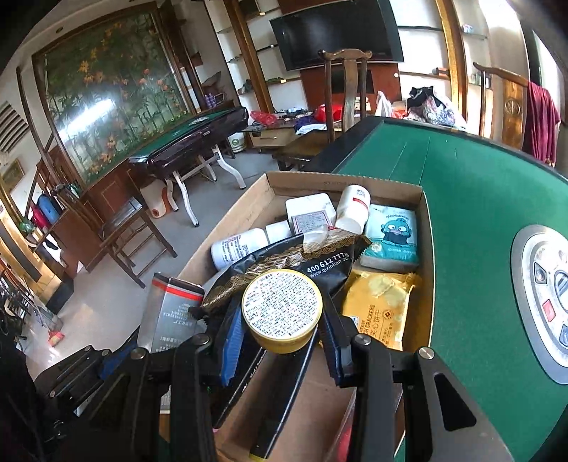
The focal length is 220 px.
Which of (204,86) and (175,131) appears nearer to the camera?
(175,131)

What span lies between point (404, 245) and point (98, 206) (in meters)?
2.791

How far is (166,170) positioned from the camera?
4.047 feet

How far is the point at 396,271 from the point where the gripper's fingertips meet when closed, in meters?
0.110

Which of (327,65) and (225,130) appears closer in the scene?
(327,65)

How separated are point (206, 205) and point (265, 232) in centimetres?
192.3

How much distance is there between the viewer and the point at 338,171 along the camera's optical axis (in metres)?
0.344

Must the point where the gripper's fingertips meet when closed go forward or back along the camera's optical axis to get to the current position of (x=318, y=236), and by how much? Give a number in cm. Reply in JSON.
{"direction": "forward", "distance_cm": 2.2}

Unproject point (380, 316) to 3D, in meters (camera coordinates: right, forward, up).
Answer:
(0.067, 0.132, -0.052)

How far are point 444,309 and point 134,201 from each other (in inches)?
71.60

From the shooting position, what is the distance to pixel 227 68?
2122 mm

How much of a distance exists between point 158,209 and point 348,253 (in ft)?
7.876

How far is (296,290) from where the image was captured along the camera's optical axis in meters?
0.109

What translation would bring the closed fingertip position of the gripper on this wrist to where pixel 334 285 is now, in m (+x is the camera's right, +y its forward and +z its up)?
(0.032, 0.005, 0.008)

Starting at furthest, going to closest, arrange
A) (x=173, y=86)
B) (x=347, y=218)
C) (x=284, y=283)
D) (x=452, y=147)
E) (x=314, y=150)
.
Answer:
1. (x=173, y=86)
2. (x=314, y=150)
3. (x=452, y=147)
4. (x=347, y=218)
5. (x=284, y=283)

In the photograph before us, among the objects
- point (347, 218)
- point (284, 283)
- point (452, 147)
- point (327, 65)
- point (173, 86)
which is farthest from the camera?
point (173, 86)

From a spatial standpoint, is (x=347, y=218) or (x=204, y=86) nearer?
(x=347, y=218)

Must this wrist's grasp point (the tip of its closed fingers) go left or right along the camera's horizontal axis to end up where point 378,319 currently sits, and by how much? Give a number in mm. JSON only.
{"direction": "right", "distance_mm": 65}

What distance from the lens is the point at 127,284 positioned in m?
1.467

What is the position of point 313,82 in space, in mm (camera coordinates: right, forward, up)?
(349, 1938, 1740)

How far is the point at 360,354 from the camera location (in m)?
0.072

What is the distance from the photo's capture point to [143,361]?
0.060m

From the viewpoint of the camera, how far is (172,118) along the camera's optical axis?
2.385 metres

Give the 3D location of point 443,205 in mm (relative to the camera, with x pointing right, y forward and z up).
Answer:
(213, 229, 46)

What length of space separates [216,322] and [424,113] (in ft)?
6.268

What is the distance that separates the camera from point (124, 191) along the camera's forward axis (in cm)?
205.5

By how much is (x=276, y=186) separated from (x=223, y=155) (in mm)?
2768
